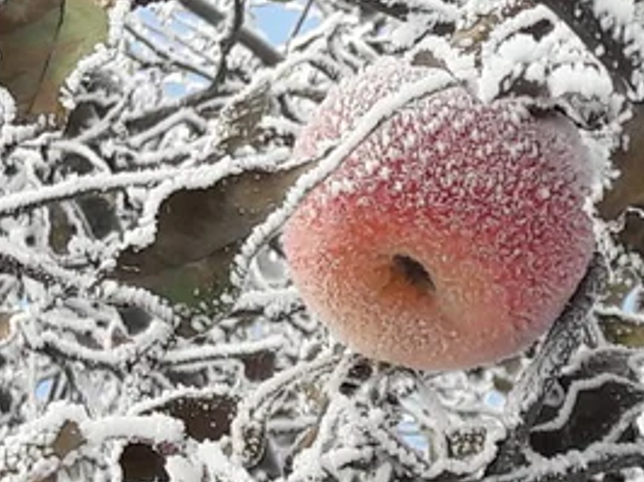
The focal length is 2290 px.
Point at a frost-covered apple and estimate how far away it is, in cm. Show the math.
Position in the image: (441, 224)
Edge pixels: (289, 224), (589, 224)
Apparent size = 589 - 289 = 300 px
Physical size ≈ 6.8 cm
Depth = focal length * physical size / apparent size = 2290 * 6.8 / 300 = 51.9 cm
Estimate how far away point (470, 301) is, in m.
0.526
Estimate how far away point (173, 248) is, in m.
0.467
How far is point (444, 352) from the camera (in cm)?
55.0
